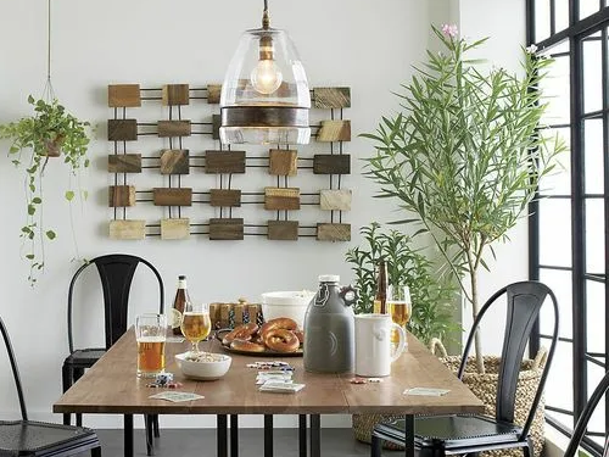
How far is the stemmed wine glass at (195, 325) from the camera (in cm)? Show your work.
Opposite edges: (197, 305), (194, 351)
Physical size: about 13.6 cm
Size in the image = sqrt((197 - 194)^2 + (351 - 305)^2) = 46 px
Focal length: about 1130 px
Depth = focal length * physical size / size in the image = 1130 * 13.6 / 46 = 334.1 cm
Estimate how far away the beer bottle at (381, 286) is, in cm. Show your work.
Opposite edges: (383, 259), (379, 314)
Physical size: about 17.0 cm
Size in the image = sqrt((383 - 379)^2 + (314 - 259)^2) = 55 px
Depth = focal length * physical size / size in the image = 1130 * 17.0 / 55 = 349.3 cm
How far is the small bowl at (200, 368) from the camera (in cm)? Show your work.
Opposite edges: (175, 361), (231, 361)
Physical size: about 15.5 cm
Size in the image = 231 - 175 = 56 px
Depth = focal length * physical size / size in the image = 1130 * 15.5 / 56 = 312.8 cm
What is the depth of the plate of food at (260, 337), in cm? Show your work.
Opposite edges: (218, 336), (303, 336)
Physical size: about 27.5 cm
Size in the image = 303 - 218 = 85 px
Depth = focal length * physical size / size in the image = 1130 * 27.5 / 85 = 365.6 cm
